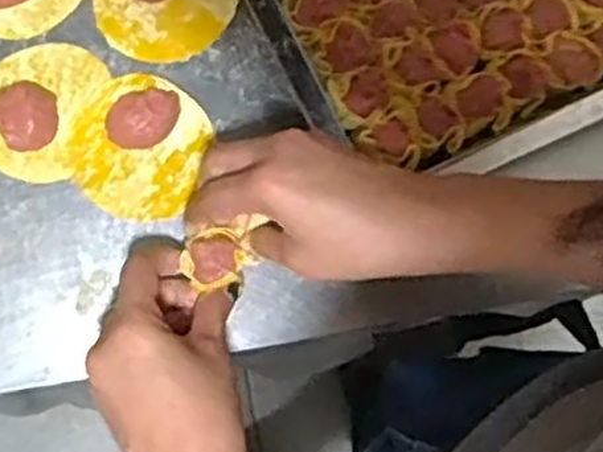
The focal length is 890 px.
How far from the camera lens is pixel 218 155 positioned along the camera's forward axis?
443 millimetres

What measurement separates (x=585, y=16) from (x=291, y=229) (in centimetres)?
22.1

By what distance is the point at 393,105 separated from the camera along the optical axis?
492 mm

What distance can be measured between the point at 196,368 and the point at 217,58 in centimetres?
19.4

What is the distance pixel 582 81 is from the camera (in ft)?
1.675

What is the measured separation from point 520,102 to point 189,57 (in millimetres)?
185

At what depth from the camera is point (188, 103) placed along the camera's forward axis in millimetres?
504

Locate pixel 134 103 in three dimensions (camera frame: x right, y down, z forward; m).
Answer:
(-0.093, -0.068, 0.481)

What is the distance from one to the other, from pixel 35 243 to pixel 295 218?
16.1 cm

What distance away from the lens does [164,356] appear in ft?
1.329

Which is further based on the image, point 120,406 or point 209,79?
point 209,79

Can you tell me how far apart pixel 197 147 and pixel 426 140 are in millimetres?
125

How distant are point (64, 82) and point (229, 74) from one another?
0.097 meters

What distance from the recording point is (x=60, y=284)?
47.9 centimetres

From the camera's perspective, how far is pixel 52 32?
502mm

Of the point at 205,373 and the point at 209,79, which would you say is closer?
the point at 205,373

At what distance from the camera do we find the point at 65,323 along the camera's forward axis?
1.560 feet

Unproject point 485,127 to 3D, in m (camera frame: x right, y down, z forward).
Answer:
(0.099, -0.055, 0.506)

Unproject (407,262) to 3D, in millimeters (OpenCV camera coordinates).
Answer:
(46, 16, 408)

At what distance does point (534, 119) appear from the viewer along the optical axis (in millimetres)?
507
